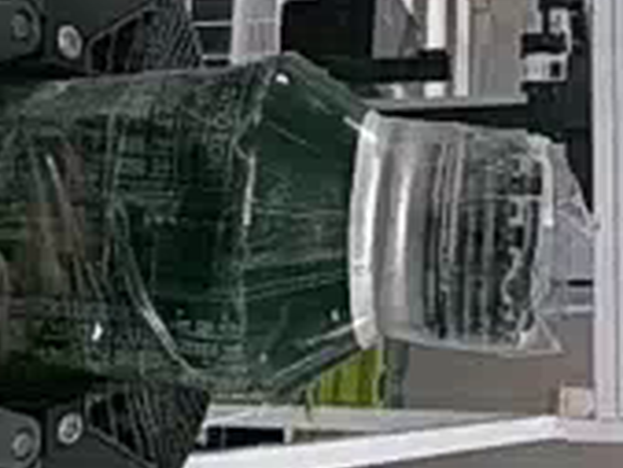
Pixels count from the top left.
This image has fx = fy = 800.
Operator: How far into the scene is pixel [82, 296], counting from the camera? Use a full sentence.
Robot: From the lens, pixel [82, 296] is about 13.7 centimetres away.
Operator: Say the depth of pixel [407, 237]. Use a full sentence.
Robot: Along the camera's viewing axis, pixel [407, 237] is 12.4 centimetres out.
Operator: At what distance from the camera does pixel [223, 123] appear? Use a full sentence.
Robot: From where the picture was taken, pixel [223, 123] is about 12.7 centimetres away.
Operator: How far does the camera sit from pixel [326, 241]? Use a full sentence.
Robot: The range from the camera to pixel [326, 241] is 12.4 centimetres.
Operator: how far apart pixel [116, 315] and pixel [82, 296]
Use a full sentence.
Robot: In the real scene, pixel [116, 315] and pixel [82, 296] are separated by 0.6 centimetres, point to point.
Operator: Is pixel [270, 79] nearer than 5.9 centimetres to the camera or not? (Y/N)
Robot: N
